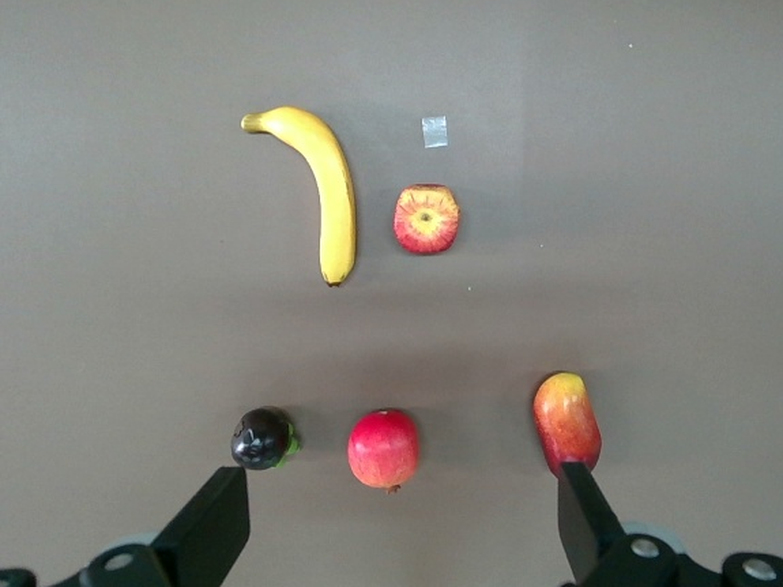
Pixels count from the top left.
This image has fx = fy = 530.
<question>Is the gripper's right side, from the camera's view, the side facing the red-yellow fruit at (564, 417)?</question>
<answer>Yes.</answer>
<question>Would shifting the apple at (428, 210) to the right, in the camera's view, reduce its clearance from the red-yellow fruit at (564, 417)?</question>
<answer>Yes.</answer>
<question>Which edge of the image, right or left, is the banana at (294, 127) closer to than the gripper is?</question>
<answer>Left.</answer>
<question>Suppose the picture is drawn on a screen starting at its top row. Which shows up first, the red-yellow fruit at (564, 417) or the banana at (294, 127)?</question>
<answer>The banana.</answer>
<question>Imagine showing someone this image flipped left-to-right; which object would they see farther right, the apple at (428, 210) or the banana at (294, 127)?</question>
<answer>The banana.</answer>
